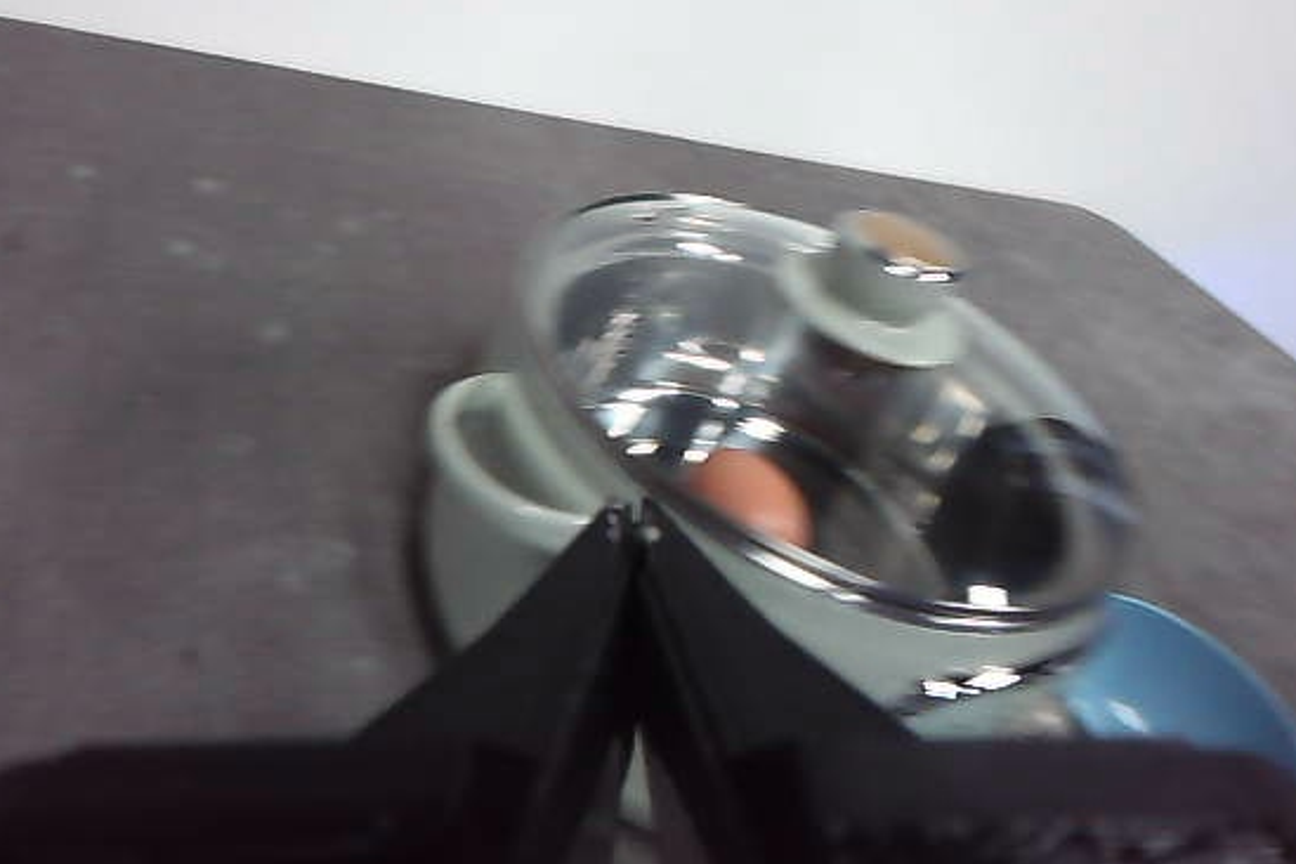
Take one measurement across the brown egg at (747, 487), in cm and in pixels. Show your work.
True size ≈ 4.8 cm
Endpoints: (701, 464), (811, 519)
Size in the image = √((811 - 701)² + (519 - 464)²) = 123 px
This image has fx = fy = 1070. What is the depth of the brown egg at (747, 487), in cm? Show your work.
Depth = focal length · true size / size in the image = 1070 · 4.8 / 123 = 41.8 cm
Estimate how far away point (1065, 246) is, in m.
1.051
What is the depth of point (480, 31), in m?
0.837
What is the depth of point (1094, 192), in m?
1.176
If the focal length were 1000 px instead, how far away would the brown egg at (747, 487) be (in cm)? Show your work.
Depth = focal length · true size / size in the image = 1000 · 4.8 / 123 = 39.0 cm
